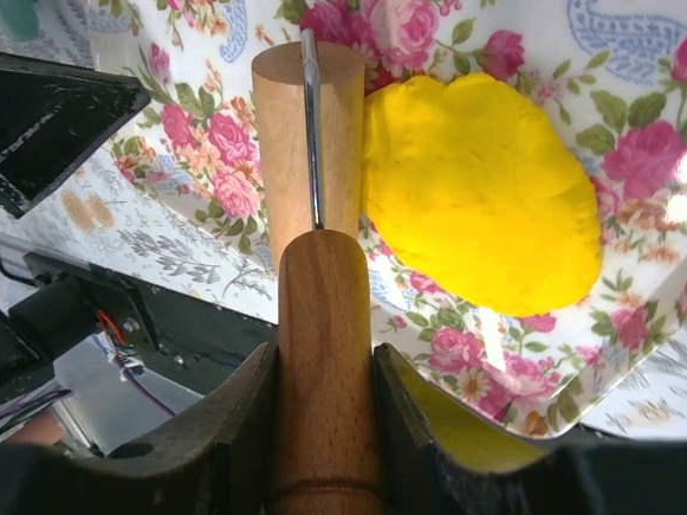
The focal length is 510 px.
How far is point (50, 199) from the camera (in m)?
0.45
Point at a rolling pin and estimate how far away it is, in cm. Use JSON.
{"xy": [304, 130], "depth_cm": 17.4}
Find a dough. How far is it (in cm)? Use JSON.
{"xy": [481, 190], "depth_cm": 18.3}
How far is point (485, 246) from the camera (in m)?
0.20
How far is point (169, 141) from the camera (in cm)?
29.6
